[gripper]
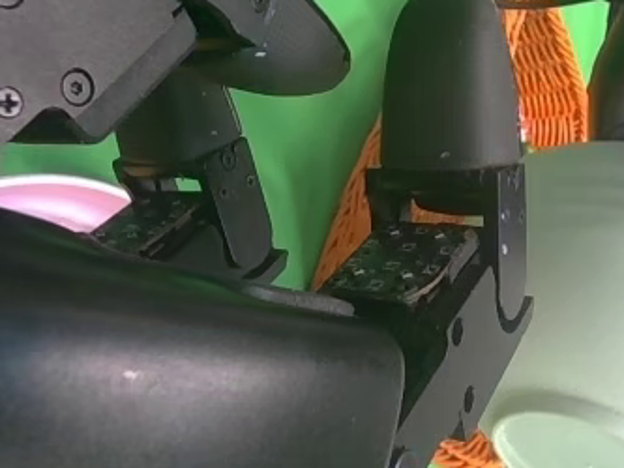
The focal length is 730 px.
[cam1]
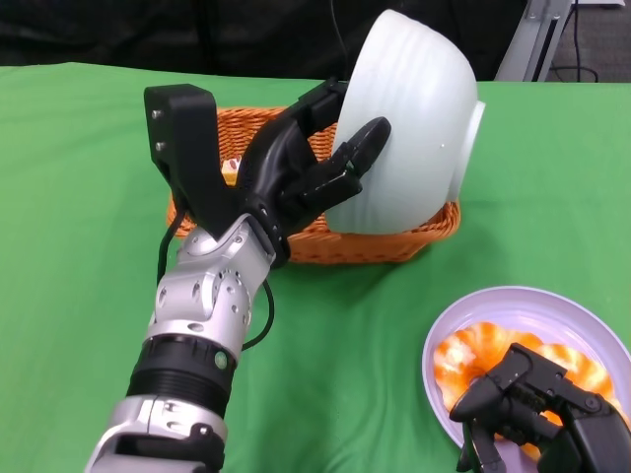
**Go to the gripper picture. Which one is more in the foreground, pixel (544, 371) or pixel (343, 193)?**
pixel (544, 371)

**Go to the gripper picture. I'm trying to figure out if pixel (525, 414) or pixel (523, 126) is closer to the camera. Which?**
pixel (525, 414)

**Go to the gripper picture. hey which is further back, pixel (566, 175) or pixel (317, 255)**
pixel (317, 255)

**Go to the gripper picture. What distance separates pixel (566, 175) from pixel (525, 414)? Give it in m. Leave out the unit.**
0.099

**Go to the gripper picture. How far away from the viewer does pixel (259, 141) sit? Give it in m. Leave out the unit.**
0.361

